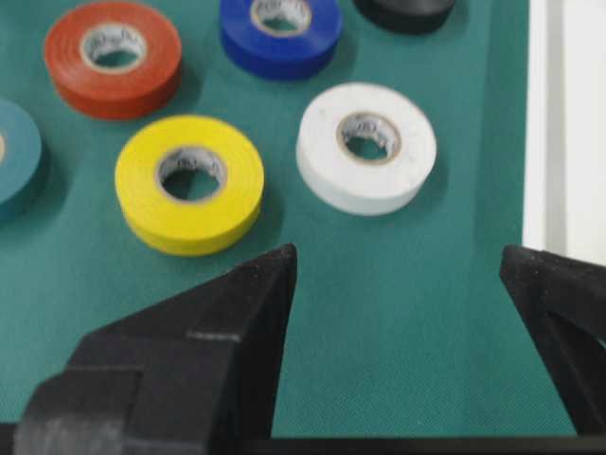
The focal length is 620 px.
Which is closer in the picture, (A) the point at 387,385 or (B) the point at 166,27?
(A) the point at 387,385

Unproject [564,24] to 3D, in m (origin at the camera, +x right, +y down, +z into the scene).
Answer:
(0.183, -0.146, 0.422)

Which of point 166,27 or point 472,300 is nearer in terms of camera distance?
point 472,300

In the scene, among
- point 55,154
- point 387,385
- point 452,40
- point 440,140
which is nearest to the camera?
point 387,385

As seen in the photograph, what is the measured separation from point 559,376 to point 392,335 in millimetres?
162

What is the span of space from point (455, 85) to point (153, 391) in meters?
0.35

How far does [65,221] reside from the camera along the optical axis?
0.31 meters

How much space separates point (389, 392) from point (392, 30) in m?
0.23

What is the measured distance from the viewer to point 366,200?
12.41 inches

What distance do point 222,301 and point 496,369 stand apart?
0.23 m

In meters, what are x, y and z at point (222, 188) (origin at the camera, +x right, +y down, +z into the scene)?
(-0.038, -0.024, 0.307)

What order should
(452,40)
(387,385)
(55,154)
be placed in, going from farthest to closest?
(452,40)
(55,154)
(387,385)

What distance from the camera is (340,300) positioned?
0.31 m

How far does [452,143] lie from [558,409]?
0.514ft

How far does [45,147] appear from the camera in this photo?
0.32m

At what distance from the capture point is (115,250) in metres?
0.30

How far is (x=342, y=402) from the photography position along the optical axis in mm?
283

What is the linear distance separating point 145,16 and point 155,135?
0.279ft

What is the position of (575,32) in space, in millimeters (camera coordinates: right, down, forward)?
(189, -139, 419)

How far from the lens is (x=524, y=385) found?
0.978ft

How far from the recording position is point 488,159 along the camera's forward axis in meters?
0.36

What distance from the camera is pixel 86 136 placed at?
1.092ft
